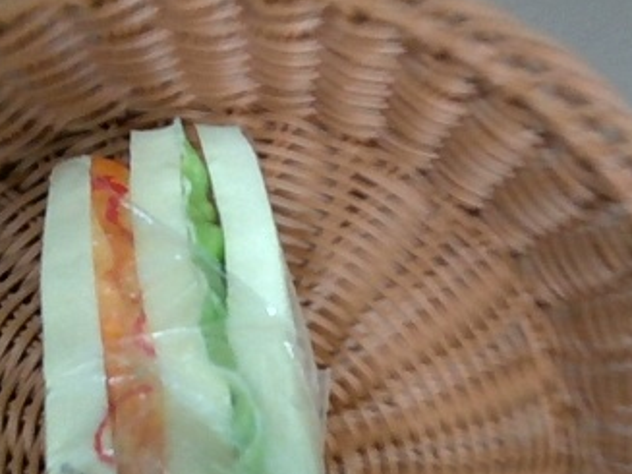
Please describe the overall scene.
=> A sandwich with pale bread, an orange filling and a green filling rests inside a brown woven basket. The sandwich is covered in clear plastic wrap. A plain grey surface is visible beyond the rim of the basket.
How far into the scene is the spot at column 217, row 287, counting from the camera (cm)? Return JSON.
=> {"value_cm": 13.1}
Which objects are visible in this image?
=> A wrapped sandwich and a wicker basket.
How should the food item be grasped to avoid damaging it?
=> Gently, with light pressure on its sides.
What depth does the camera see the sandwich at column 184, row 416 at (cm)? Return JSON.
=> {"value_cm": 11.9}
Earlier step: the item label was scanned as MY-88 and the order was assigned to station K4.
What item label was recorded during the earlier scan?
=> MY-88
